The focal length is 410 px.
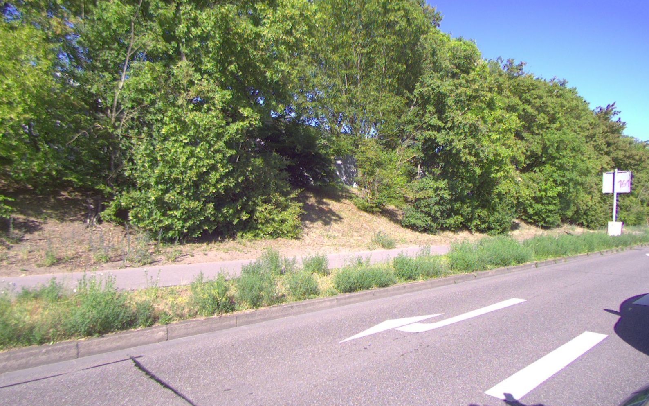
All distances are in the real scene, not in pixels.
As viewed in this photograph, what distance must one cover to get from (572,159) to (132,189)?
27145 millimetres

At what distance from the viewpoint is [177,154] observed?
9814 millimetres

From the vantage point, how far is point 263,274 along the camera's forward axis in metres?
7.54

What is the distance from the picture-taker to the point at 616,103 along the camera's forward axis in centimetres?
4049

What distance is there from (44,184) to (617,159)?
45.4 metres

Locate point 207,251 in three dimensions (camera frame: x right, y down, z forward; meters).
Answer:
(-3.00, 1.20, 10.15)

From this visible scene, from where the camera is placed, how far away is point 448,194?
17.7 m

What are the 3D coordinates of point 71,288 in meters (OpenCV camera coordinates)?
(-3.86, 1.25, 5.91)

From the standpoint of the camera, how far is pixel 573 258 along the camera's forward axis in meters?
15.9

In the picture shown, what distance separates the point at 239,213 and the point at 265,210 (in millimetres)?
972

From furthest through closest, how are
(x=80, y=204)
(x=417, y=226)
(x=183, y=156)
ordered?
(x=417, y=226)
(x=80, y=204)
(x=183, y=156)

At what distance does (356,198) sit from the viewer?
18.9m

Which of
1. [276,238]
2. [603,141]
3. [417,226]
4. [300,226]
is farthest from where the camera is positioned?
[603,141]

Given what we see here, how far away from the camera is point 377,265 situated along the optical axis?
362 inches

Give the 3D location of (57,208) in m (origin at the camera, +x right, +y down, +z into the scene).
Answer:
(-6.84, 0.13, 9.95)

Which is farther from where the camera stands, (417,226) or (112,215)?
(417,226)

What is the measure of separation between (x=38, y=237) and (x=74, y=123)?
8.52 ft

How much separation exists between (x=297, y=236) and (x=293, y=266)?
4.79m

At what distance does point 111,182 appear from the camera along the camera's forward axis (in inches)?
476

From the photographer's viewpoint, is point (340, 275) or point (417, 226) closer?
point (340, 275)

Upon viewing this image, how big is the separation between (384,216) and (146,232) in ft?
36.7

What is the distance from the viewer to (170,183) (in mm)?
10101

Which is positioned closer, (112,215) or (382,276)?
(382,276)
